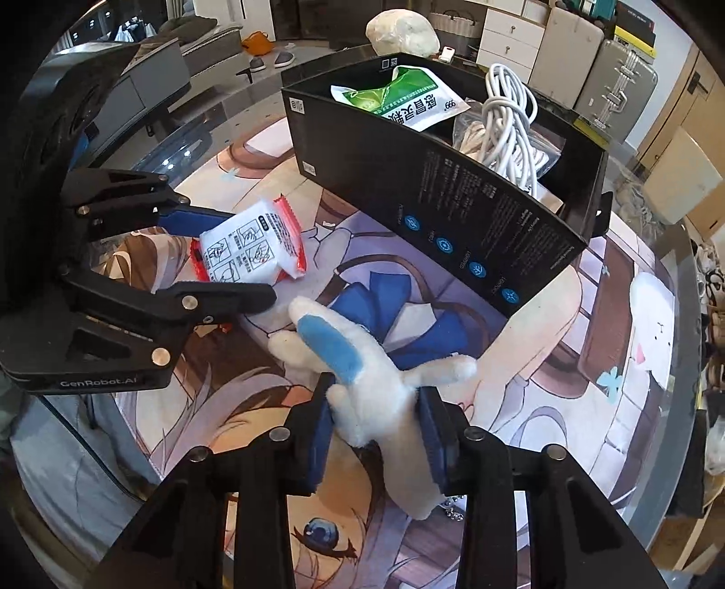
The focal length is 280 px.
lens-to-white plush toy seen at (x=376, y=390) distance	10.7 centimeters
straight-line distance the surface at (x=230, y=300) to the white plush toy seen at (x=376, y=390)	7.5 centimeters
the surface at (x=484, y=281) distance to camera	13.5 centimeters
the surface at (x=212, y=181) depth value	18.4 centimeters
sensor-to-surface at (x=172, y=375) distance	12.6 centimeters
the surface at (x=571, y=181) farther than the surface at (x=429, y=377) by	3.8 centimeters
